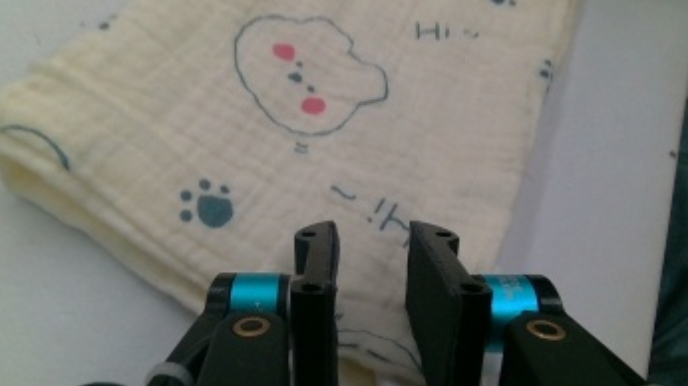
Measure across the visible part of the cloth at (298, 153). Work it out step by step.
True span: about 14.5 cm
Edges: (32, 69), (508, 220)
Span in pixels = sqrt((508 - 32)^2 + (220 - 69)^2) = 499 px
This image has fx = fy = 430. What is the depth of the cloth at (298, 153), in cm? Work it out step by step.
Distance from the camera = focal length * true span / span in pixels = 430 * 14.5 / 499 = 12.5 cm
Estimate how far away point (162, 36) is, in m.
0.137
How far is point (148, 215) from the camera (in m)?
0.112
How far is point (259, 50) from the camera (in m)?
0.147
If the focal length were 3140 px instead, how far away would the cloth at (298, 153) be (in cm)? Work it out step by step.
Distance from the camera = focal length * true span / span in pixels = 3140 * 14.5 / 499 = 91.2 cm
